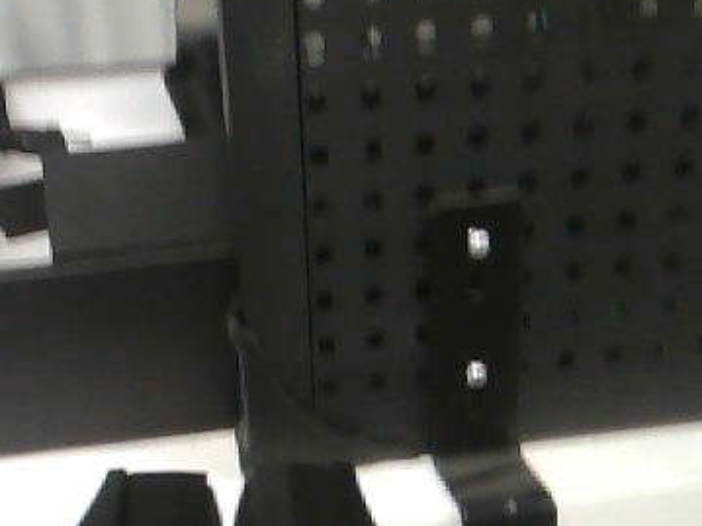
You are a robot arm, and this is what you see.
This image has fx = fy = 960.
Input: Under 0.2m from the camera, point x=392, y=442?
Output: No.
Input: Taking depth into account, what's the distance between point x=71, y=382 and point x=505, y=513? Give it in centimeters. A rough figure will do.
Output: Straight line: 15cm.
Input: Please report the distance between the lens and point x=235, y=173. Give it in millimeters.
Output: 282mm from the camera.
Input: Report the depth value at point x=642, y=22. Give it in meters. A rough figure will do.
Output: It's roughly 0.29m from the lens.
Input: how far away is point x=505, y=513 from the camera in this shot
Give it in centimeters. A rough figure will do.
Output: Point x=505, y=513 sits about 31cm away.
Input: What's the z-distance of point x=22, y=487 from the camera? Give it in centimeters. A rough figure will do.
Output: It's about 32cm away.
